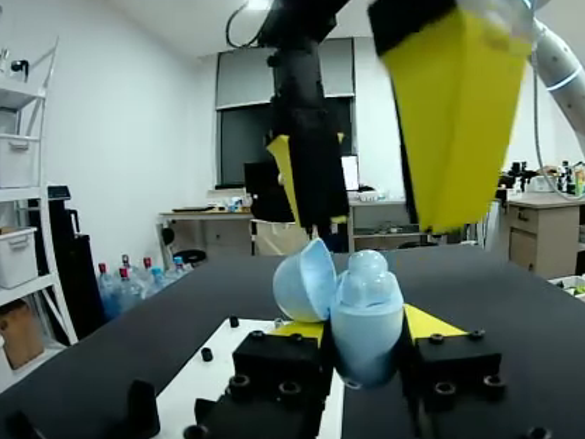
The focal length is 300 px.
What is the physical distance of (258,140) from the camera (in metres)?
3.088

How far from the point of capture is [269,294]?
0.477 meters

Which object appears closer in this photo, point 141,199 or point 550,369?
point 550,369

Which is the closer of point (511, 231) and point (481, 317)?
point (481, 317)

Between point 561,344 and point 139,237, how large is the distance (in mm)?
2714

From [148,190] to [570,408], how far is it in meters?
2.869

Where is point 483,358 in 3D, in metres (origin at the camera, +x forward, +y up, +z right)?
(0.057, -0.036, 0.045)

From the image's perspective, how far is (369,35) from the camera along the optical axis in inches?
99.29

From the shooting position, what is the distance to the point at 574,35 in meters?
1.459

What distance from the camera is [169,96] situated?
2.722 meters

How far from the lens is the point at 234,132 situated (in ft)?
10.356

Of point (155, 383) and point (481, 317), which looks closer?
point (155, 383)

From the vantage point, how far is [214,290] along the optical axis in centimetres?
50.6

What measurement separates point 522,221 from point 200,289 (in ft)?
5.939

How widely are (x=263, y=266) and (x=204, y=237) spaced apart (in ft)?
8.305

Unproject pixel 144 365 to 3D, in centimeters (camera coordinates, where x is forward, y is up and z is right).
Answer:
(27.0, -15.9, -17.3)

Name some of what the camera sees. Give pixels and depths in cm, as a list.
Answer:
- case (366, 324): 8.0 cm

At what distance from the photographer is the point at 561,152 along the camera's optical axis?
78.36 inches
